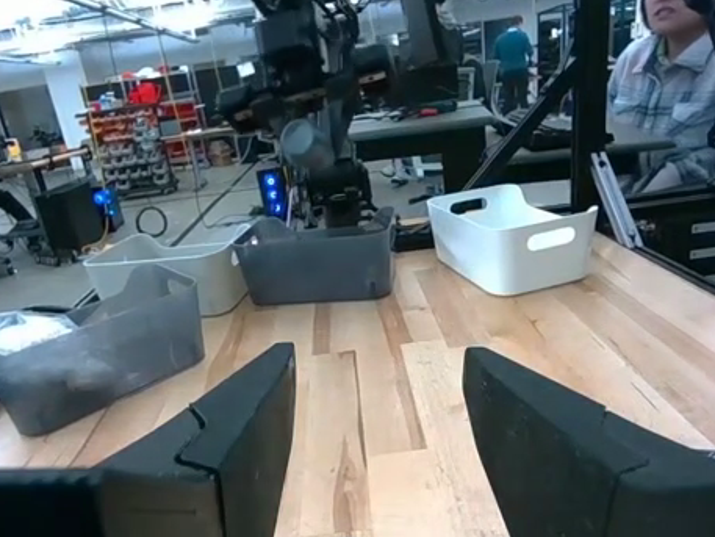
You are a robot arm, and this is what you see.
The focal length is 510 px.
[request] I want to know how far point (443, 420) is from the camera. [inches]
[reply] 12.5 inches
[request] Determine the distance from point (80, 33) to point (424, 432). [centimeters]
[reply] 389.5 centimeters
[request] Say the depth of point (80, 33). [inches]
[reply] 129.3 inches
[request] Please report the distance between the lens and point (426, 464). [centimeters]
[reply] 28.7 centimeters
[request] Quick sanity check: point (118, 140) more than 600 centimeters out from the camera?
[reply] no
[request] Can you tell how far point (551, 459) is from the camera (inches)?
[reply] 2.8 inches
